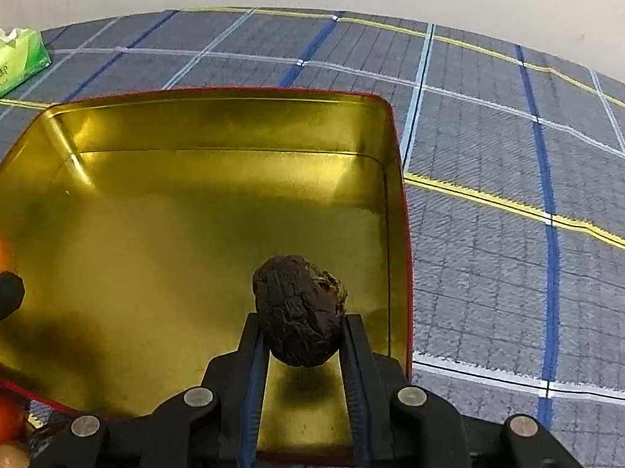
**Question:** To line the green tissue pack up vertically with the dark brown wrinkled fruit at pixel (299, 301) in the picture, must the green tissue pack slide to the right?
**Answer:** yes

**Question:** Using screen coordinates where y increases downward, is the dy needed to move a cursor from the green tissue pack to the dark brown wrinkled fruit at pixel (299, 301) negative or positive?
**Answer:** positive

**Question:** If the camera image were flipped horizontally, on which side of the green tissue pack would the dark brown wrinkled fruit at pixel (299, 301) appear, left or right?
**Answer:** left

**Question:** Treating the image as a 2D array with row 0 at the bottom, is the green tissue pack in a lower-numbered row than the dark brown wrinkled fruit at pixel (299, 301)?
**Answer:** no

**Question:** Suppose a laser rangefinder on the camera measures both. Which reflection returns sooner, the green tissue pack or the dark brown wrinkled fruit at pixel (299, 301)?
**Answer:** the dark brown wrinkled fruit

